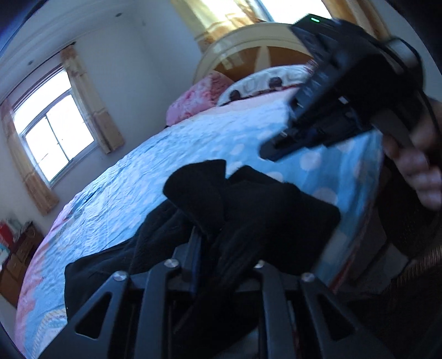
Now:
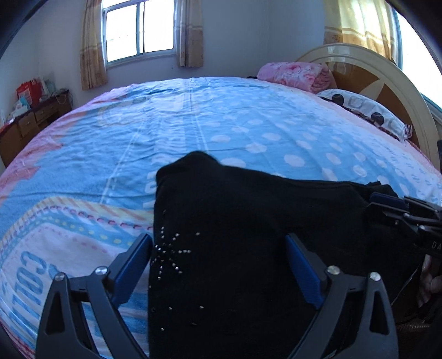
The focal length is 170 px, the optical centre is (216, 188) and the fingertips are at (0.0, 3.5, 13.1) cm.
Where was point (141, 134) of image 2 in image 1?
[79, 249]
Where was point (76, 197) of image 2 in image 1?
[57, 309]
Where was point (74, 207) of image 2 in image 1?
[57, 315]
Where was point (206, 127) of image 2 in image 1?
[112, 220]
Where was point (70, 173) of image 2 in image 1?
[51, 296]
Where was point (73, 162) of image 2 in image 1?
[50, 288]
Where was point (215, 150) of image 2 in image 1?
[111, 240]
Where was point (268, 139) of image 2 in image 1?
[145, 205]
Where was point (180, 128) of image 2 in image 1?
[98, 231]
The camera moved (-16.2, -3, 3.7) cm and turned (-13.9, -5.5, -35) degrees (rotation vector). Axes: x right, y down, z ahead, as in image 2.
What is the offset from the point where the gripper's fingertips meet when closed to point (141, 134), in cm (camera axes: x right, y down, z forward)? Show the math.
In image 1: (79, 249)
Lens distortion: too large to triangulate
Depth by eye ≈ 28.0 cm
Right of the camera ≈ -13.7 cm
Down from the camera ≈ -10.1 cm
From the fingertips = (right, down, depth) - fingertips = (-13.7, -10.1, 28.0) - (0.0, 3.5, 13.1) = (-13.7, -13.6, 14.9) cm
Would the fingertips close on that exact spot? no
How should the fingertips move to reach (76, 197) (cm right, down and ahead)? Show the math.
In image 1: (57, 309)
Lens distortion: too large to triangulate
Depth by eye ≈ 14.9 cm
Right of the camera ≈ -16.4 cm
Down from the camera ≈ 1.1 cm
From the fingertips = (right, down, depth) - fingertips = (-16.4, 1.1, 14.9) - (0.0, 3.5, 13.1) = (-16.4, -2.4, 1.8) cm
Would the fingertips close on that exact spot? no
